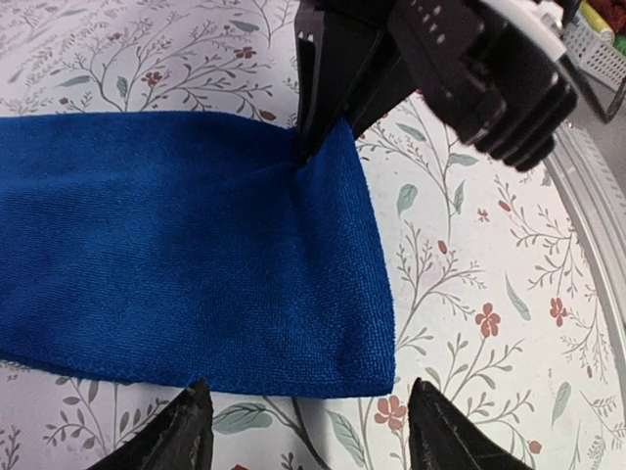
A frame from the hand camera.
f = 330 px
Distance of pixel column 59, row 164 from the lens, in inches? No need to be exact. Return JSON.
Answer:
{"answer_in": 6}
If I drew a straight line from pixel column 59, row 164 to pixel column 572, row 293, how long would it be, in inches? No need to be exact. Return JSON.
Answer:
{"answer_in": 13}
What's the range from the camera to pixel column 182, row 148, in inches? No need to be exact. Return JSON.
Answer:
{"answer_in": 7}
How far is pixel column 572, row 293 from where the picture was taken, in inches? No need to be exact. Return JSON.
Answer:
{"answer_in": 7}
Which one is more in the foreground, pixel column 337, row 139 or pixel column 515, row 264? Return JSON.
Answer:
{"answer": "pixel column 337, row 139"}
